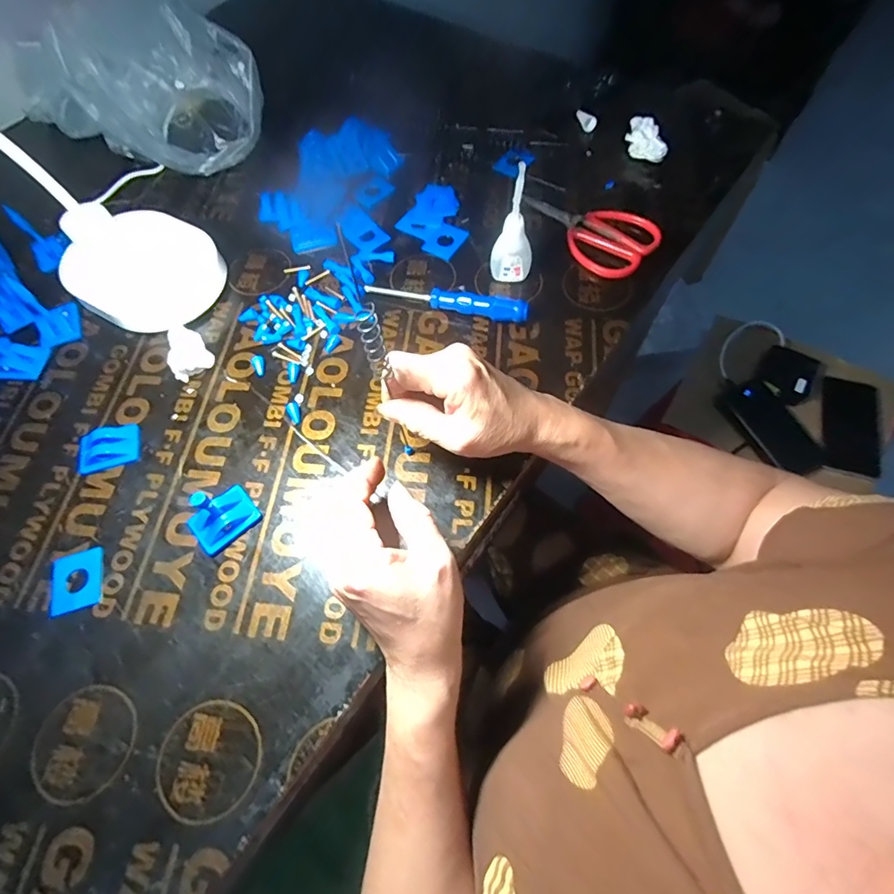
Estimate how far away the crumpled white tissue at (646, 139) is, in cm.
49.0
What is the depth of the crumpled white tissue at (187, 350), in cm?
40.3
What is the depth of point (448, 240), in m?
0.47
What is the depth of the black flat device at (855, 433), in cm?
71.6
